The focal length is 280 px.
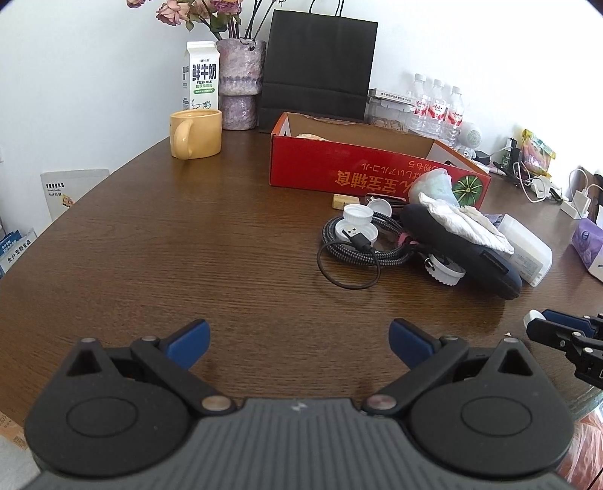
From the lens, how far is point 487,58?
57.0cm

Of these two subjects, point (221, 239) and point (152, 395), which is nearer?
point (152, 395)

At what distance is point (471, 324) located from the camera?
197 mm

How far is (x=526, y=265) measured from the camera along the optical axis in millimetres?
239

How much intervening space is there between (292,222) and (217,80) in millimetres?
475

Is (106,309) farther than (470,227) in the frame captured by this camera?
No

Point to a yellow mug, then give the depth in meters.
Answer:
(196, 132), 0.413 meters

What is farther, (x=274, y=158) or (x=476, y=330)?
(x=274, y=158)

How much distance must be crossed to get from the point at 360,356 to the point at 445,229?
0.132m

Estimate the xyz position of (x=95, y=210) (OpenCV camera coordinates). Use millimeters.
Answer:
(-253, -51, 279)

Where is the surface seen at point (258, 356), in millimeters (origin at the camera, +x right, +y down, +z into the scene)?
(-25, 64, 163)

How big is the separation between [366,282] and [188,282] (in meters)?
0.144

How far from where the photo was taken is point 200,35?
571 mm

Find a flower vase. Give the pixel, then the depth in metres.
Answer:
[239, 83], 0.566 metres

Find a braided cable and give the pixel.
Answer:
[362, 245]

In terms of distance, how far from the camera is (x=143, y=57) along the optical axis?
588mm

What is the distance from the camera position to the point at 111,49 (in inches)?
21.74

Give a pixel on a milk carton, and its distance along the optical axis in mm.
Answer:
(202, 75), 512 mm

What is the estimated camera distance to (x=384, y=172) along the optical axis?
1.140 ft

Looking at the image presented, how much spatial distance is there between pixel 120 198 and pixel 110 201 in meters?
0.015

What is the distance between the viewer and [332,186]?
36.4 cm

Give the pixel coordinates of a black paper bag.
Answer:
(317, 64)
